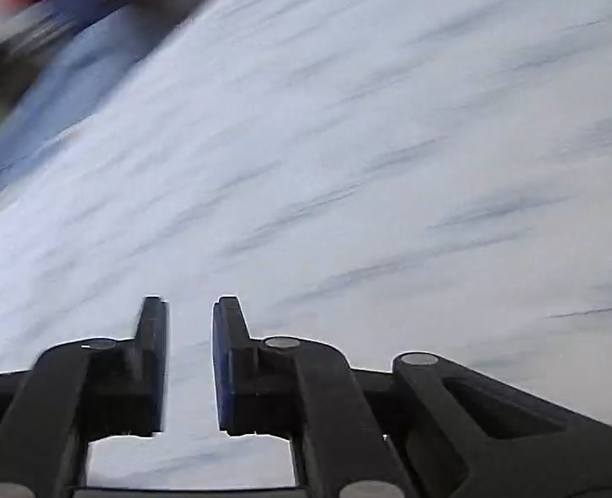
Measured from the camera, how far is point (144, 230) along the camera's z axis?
1.673ft

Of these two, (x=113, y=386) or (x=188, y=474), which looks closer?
(x=113, y=386)

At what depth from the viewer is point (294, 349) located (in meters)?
0.10

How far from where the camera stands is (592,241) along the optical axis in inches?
7.87

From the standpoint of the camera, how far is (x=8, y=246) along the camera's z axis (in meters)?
0.89

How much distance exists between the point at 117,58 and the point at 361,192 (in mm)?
1072

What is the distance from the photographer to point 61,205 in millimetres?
774

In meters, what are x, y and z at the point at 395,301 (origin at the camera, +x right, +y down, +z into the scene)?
(0.037, 0.022, 0.259)

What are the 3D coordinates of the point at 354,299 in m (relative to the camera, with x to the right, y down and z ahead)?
(0.022, 0.022, 0.277)

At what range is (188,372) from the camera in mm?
345

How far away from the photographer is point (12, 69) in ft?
9.65

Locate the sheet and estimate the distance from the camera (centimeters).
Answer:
[449, 107], 29.1 centimeters

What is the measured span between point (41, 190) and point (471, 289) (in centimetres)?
82.2

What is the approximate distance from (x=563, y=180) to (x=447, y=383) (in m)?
0.16

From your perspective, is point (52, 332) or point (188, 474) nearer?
point (188, 474)

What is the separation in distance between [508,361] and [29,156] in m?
1.50

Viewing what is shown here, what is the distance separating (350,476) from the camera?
0.07 m

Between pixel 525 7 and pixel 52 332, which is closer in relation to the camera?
pixel 525 7
